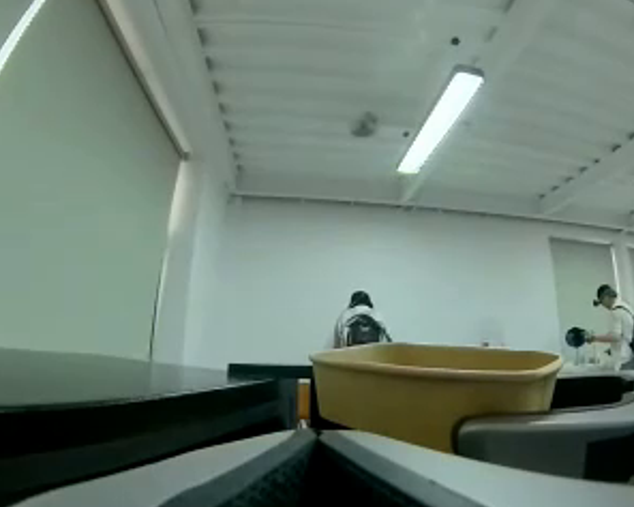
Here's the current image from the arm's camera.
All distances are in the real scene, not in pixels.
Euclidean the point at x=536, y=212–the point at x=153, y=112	4.22 meters
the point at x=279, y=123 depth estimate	2.63 meters
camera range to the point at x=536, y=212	3.64 meters
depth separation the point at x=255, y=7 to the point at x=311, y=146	1.34 meters
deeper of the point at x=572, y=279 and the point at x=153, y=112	the point at x=572, y=279
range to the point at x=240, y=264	3.31 meters
